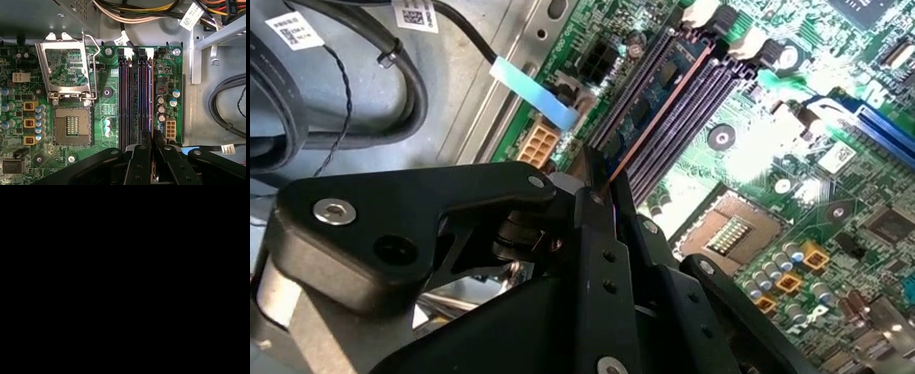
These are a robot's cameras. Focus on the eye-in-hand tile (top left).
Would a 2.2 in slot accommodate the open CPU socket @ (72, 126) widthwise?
Yes
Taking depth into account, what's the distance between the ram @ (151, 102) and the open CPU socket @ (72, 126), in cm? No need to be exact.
9 cm
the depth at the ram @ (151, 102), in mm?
176 mm
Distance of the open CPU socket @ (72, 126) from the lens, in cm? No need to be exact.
19 cm
